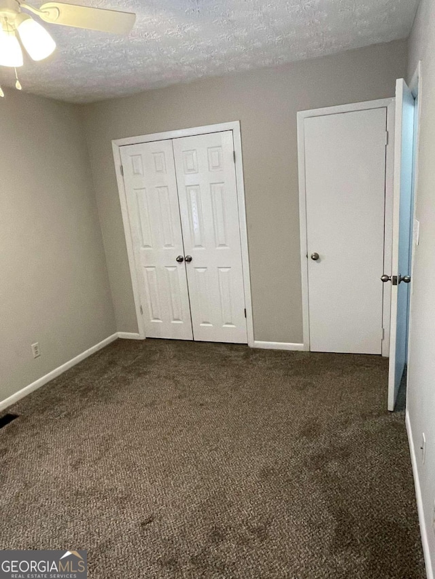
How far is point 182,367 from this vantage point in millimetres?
3389

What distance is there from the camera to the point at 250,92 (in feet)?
10.3

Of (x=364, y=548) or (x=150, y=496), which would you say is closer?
(x=364, y=548)

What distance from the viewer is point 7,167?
2963 mm

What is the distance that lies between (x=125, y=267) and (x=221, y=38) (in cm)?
234

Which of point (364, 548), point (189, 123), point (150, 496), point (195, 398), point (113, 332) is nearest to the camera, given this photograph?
point (364, 548)

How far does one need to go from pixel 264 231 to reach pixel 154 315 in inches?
59.1

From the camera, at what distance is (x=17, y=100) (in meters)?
3.01

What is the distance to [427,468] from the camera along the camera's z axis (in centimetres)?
155

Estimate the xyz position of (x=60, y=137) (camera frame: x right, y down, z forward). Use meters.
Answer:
(-1.42, -1.38, 3.45)

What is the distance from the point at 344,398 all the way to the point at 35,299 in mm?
2577

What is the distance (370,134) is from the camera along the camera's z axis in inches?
113

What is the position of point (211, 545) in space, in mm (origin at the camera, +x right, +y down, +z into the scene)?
(-28, 1096, 1631)

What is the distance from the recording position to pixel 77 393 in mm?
3074

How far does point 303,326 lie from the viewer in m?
3.45

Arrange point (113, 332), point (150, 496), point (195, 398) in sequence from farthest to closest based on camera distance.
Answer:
point (113, 332), point (195, 398), point (150, 496)

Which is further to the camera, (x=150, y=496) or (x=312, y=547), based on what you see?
(x=150, y=496)

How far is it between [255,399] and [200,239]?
1593 mm

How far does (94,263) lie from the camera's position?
12.8 feet

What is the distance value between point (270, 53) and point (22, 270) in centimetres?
251

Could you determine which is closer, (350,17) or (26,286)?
(350,17)

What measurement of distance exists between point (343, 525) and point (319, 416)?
2.78 feet

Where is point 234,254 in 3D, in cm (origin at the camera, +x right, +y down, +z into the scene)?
(16, -32, 353)
